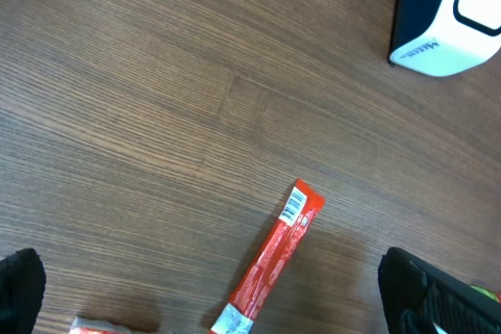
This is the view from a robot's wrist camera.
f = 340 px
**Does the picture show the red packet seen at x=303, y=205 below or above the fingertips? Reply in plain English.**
In the picture, the red packet seen at x=303, y=205 is above the fingertips.

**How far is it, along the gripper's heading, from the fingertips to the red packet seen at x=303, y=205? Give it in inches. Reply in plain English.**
Measured along the approach axis, the fingertips are short of the red packet seen at x=303, y=205 by 7.3 in.

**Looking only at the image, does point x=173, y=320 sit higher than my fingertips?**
No.

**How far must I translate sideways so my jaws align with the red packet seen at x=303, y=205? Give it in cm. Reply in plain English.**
The lateral move that lines the hand up with the red packet seen at x=303, y=205 is 8.2 cm right.

